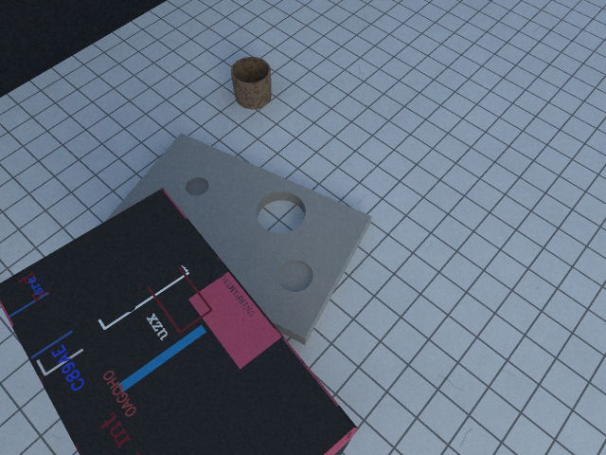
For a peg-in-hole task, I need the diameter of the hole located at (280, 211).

approximately 0.03 m

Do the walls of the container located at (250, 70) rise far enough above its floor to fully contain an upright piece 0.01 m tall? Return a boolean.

true

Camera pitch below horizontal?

approximately 59°

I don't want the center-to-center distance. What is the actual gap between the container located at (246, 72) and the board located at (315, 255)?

approximately 0.05 m

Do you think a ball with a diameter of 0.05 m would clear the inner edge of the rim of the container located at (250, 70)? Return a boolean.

false

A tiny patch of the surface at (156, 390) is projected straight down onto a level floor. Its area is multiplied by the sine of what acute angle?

approximately 90°

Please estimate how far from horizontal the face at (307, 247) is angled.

approximately 0°

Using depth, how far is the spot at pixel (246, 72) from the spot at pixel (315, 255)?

approximately 0.18 m

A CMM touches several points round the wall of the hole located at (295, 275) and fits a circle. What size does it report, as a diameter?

approximately 0.02 m

